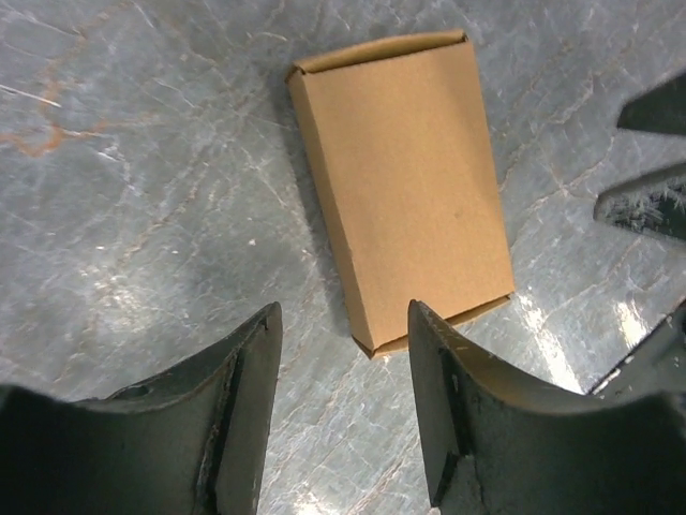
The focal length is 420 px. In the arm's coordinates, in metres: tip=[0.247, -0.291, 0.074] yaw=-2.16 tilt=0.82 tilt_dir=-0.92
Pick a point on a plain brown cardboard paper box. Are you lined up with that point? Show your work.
Plain brown cardboard paper box: at (391, 117)
Going straight down, the gripper lands at: (302, 286)
Error right in the image ≈ 0.031 m
Error up in the image ≈ 0.076 m
Image right, in the arm's axes = (cos(yaw), sin(yaw)) = (cos(-2.16), sin(-2.16)) = (-0.556, -0.831)
Image up, in the arm's axes = (-sin(yaw), cos(yaw)) = (0.831, -0.556)
Move = error right × image right + error up × image up = 0.031 × (-0.556, -0.831) + 0.076 × (0.831, -0.556) = (0.046, -0.068) m
New position = tip + move = (0.247, -0.291) + (0.046, -0.068) = (0.293, -0.359) m
Length of the move = √(0.046² + (-0.068)²) = 0.082 m
Lined up (within 0.02 m)? 0.082 ≥ 0.02, so no
